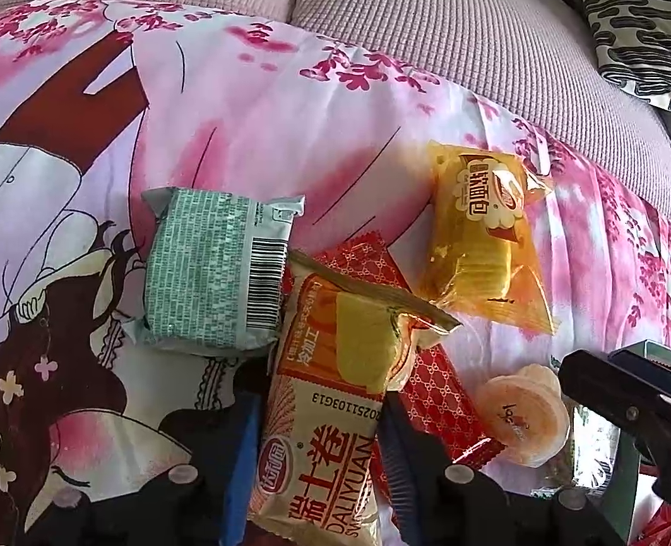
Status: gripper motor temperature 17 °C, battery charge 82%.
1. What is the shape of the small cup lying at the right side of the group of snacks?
The small cup has a rounded shape.
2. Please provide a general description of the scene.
Several wrapped snacks lie on a pink and white fabric printed with blossoms and illustrated figures. Dark gripper jaws reach in from the bottom of the view, on either side of one of the packets. A ribbed, pale pinkish surface is visible in the background.
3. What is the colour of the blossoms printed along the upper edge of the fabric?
The blossoms are pink.
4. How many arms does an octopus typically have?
An octopus typically has eight arms.
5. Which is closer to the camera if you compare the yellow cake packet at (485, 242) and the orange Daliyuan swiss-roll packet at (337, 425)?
Closer: the orange Daliyuan swiss-roll packet
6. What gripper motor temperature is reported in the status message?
The reported gripper motor temperature is 17 °C.
